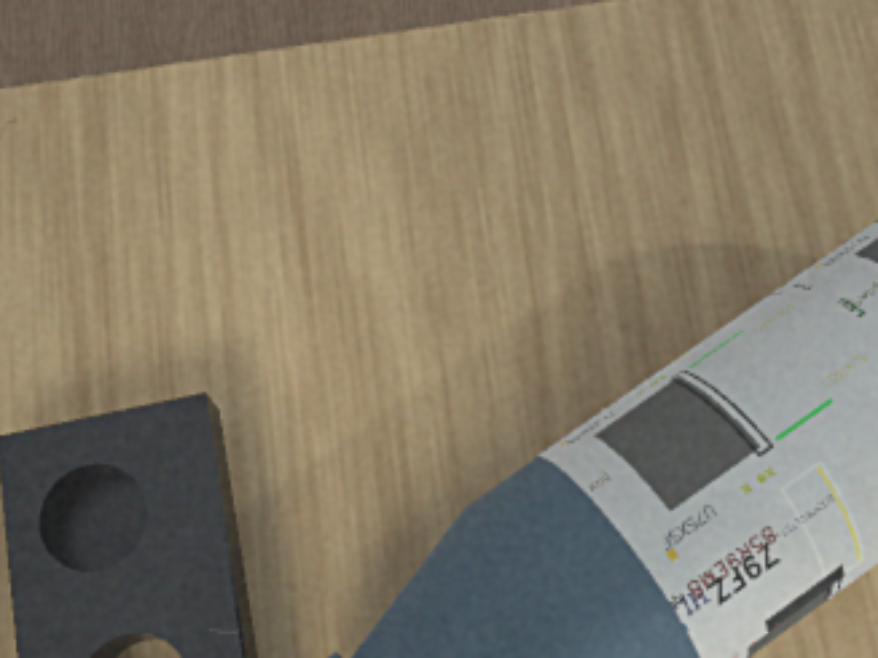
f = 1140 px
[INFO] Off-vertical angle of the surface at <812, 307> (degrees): 50
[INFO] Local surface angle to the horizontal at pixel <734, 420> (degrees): 17
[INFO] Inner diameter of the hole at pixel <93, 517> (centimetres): 1.9
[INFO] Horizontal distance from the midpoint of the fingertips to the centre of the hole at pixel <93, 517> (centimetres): 6.7
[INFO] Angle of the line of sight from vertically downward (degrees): 21
